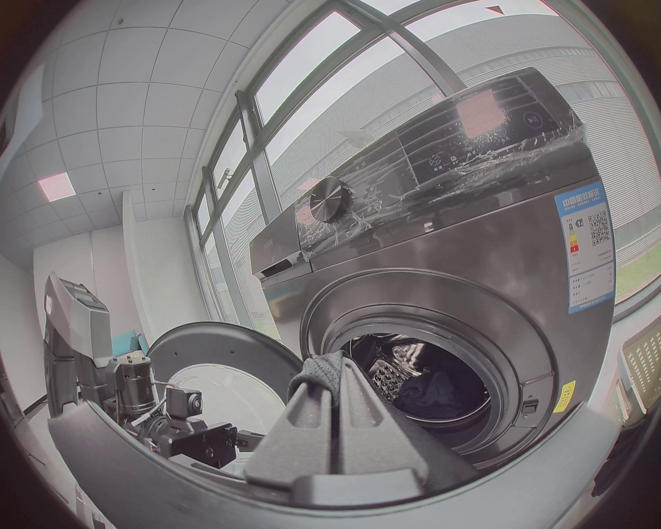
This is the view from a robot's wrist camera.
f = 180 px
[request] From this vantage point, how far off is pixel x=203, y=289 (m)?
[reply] 3.084m
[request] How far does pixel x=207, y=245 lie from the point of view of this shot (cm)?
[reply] 301.8cm
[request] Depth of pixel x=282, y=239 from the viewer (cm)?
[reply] 31.5cm
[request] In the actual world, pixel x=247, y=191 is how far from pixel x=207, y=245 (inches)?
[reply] 76.9in
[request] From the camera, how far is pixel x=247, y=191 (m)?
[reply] 1.785m
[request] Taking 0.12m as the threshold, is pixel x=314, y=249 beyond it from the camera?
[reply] Yes
